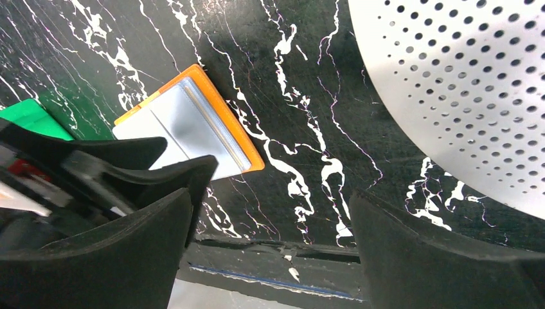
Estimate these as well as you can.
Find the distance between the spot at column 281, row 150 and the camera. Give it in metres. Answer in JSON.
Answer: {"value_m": 0.236}
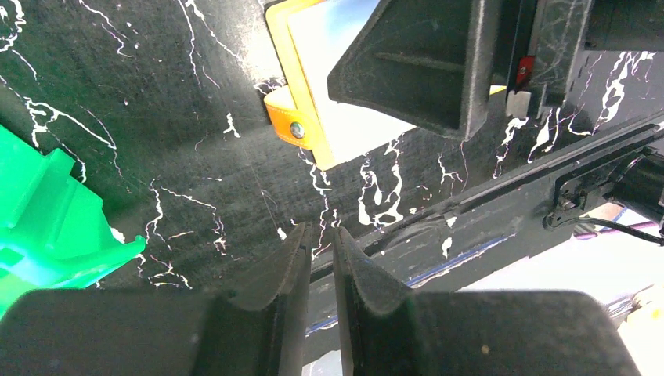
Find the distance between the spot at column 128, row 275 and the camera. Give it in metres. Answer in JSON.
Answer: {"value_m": 0.228}
